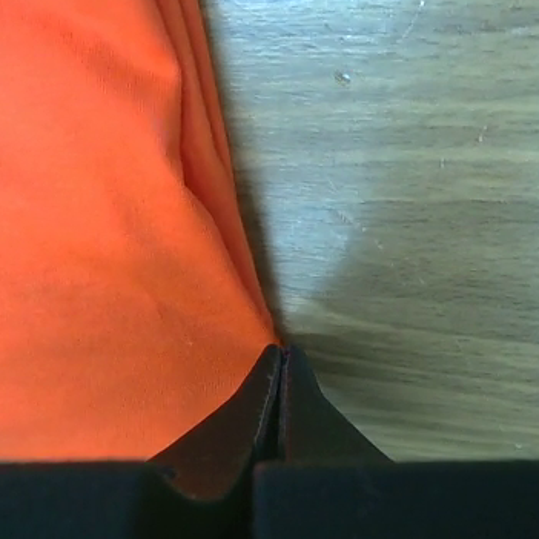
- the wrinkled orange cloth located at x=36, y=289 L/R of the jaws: Left.
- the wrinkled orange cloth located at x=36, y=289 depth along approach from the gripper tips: 0.011 m.
